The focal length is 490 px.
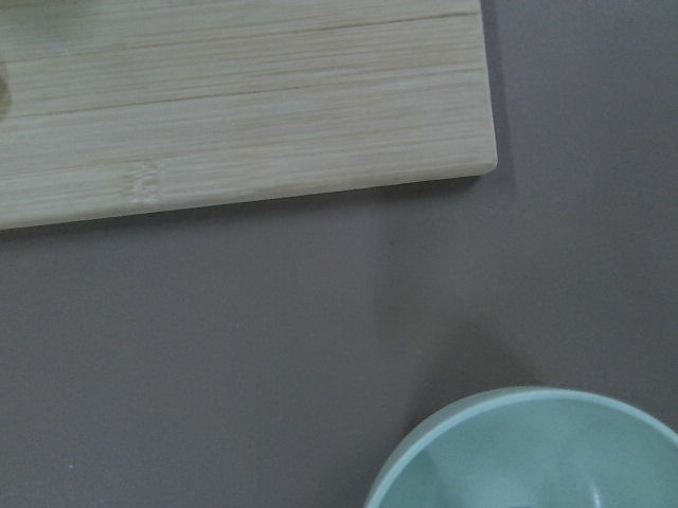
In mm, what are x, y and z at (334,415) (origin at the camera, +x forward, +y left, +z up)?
(218, 2, -70)

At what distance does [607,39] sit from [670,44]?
0.094 ft

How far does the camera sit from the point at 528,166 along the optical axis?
0.217 meters

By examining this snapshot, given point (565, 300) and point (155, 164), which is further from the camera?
point (565, 300)

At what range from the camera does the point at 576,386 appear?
0.220 metres

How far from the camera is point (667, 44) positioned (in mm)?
218

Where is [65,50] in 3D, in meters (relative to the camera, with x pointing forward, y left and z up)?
(0.196, 0.109, 0.083)

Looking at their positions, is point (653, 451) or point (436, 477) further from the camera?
point (436, 477)

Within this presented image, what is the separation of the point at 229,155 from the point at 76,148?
0.199ft

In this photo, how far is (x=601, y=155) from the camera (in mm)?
218

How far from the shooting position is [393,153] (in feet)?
0.656

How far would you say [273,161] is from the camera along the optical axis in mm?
199

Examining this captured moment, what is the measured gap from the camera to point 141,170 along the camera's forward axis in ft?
0.648

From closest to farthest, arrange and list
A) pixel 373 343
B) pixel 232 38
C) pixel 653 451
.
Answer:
pixel 653 451
pixel 232 38
pixel 373 343

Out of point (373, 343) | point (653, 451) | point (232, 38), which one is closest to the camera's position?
point (653, 451)

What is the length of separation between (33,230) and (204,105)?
0.094 meters

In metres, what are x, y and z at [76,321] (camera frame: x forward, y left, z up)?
(0.215, 0.114, -0.028)

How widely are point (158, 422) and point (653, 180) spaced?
0.800 ft

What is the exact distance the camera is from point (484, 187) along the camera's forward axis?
21.7cm

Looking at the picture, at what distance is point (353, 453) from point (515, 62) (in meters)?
0.187

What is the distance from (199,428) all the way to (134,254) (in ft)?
0.267

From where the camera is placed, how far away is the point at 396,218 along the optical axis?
0.710 ft

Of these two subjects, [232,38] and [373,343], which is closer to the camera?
[232,38]
